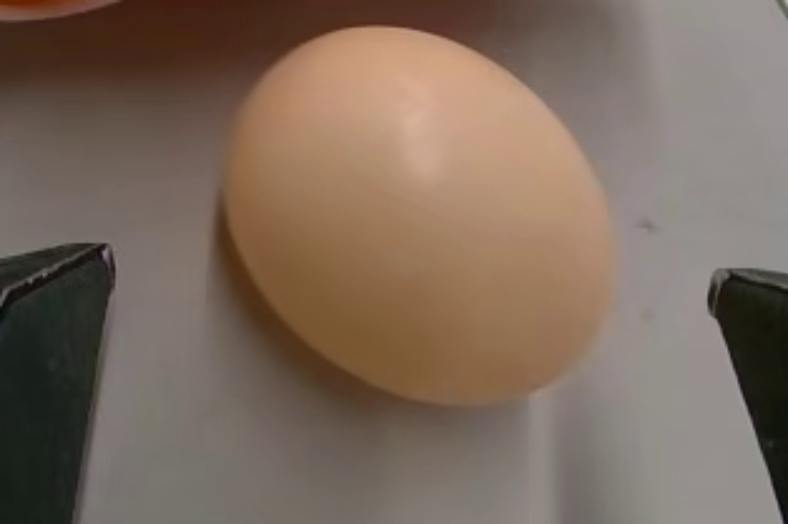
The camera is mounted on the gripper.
The egg seen at (420, 221) has a width of 49 mm.
